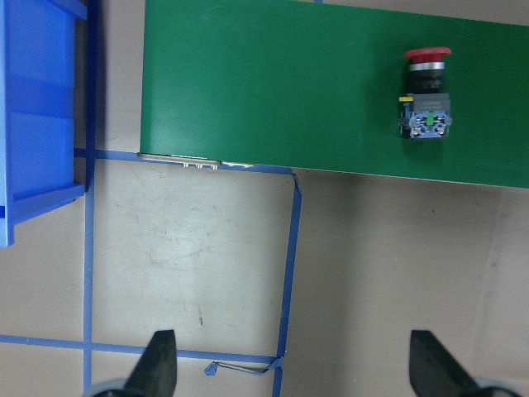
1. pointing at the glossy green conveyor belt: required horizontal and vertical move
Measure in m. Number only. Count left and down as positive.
(0.003, -0.144)
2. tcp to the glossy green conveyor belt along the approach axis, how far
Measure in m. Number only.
0.219
